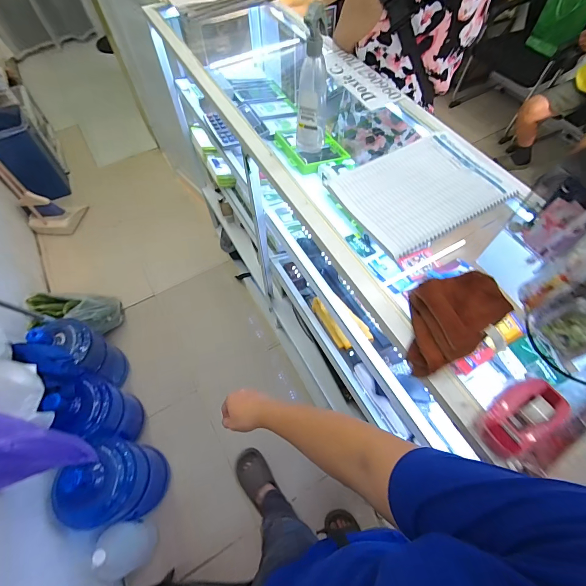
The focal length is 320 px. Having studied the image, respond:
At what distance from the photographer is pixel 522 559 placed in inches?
7.26

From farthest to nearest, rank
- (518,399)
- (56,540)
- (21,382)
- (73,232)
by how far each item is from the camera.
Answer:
(73,232)
(56,540)
(21,382)
(518,399)

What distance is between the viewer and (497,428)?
1.212ft

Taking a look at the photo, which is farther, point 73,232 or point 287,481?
point 73,232

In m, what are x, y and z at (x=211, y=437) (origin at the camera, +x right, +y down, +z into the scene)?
(-0.344, 0.605, 1.358)

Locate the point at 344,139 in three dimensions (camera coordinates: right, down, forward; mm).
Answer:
(174, -525, 1103)

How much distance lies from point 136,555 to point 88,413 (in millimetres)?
538

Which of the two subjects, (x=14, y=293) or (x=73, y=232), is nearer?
(x=14, y=293)

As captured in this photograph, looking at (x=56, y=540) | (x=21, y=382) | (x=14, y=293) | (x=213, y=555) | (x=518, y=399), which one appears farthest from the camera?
(x=14, y=293)

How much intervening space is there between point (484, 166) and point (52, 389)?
1343mm

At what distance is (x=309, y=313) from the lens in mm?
1005

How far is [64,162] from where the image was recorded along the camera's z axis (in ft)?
7.359

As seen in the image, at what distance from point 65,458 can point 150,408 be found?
2.159 feet

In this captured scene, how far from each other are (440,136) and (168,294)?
1.490m

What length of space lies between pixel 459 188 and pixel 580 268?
29.7cm

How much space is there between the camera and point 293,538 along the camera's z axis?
0.752 metres

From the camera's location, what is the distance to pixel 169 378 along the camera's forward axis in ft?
5.155

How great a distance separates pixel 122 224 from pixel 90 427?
4.281ft

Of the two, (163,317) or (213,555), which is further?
(163,317)

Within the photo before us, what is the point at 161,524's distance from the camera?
121.7cm

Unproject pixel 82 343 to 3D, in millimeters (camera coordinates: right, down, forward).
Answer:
(-809, 195, 1245)

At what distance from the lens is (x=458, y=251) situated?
1875 millimetres

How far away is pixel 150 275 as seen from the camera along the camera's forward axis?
1.796m
